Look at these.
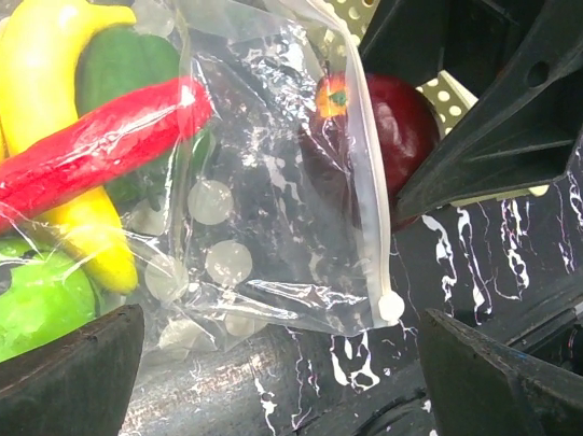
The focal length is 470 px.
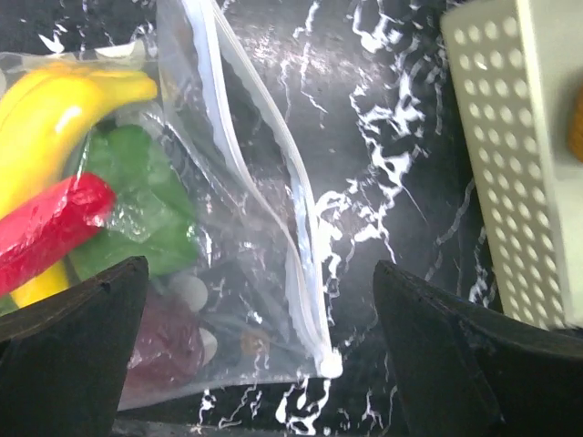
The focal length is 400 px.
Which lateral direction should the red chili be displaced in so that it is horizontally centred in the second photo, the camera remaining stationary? right
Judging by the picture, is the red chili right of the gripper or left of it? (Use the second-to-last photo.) left
